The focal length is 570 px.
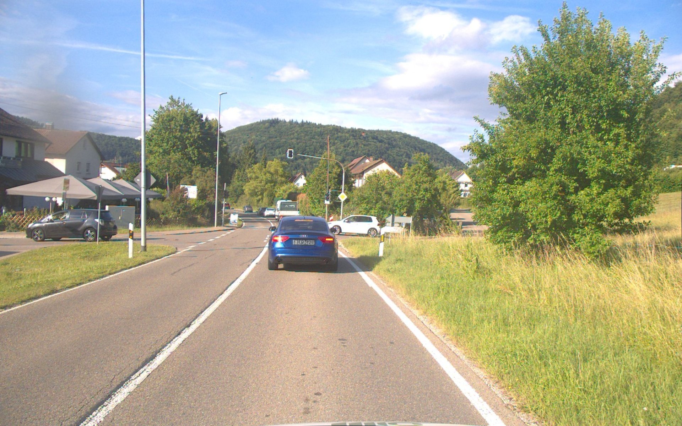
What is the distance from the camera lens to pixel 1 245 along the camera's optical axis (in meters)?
27.7

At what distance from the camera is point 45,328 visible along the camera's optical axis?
730cm

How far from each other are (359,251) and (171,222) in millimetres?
27560

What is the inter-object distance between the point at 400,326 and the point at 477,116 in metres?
8.90

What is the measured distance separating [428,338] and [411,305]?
8.55 ft

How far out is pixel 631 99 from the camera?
543 inches

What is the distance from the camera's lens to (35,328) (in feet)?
23.9

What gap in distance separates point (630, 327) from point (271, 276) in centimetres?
829

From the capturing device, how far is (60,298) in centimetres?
969

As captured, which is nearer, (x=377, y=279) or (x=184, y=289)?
(x=184, y=289)

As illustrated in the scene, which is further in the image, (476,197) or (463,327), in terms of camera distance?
(476,197)

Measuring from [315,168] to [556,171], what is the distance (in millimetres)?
57954

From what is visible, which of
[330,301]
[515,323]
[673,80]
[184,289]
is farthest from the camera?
[673,80]

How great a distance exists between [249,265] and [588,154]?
357 inches

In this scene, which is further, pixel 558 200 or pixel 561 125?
pixel 561 125

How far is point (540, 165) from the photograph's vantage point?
14.3 metres

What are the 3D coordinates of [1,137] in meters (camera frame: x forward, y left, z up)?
(48.57, 29.23, 5.82)

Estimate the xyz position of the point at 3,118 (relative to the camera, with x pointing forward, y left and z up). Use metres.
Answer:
(53.22, 31.81, 8.04)

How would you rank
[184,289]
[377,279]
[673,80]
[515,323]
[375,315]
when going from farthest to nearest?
[673,80]
[377,279]
[184,289]
[375,315]
[515,323]

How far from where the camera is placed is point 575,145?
1349 centimetres

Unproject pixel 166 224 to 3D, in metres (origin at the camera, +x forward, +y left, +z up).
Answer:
(43.47, 13.63, -1.08)

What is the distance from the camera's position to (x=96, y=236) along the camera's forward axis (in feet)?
96.3

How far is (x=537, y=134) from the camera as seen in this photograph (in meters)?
14.3
